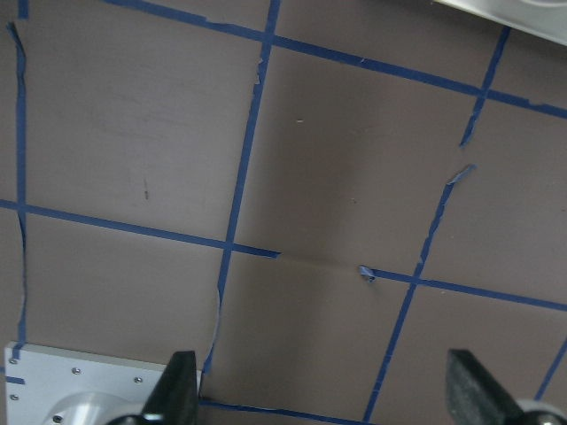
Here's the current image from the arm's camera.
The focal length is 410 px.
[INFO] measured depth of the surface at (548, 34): 435mm
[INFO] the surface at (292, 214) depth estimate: 492mm
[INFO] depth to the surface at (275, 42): 435mm
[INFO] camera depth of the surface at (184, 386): 130mm
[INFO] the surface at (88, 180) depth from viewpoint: 474mm
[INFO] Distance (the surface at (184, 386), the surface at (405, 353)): 482mm
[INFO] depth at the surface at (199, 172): 475mm
